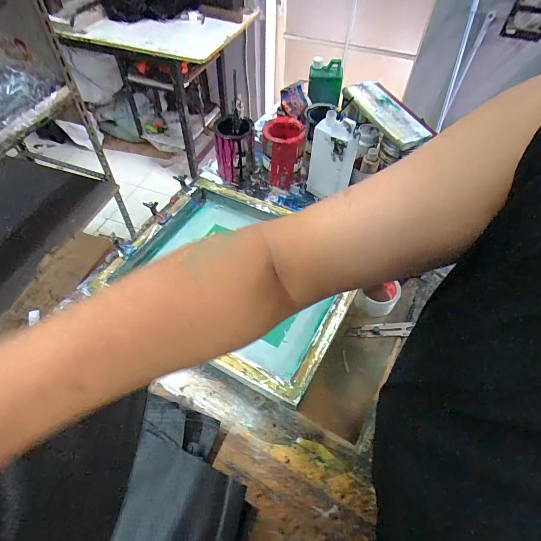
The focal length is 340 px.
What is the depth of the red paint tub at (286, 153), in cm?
93.0
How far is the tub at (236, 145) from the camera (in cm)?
94.5
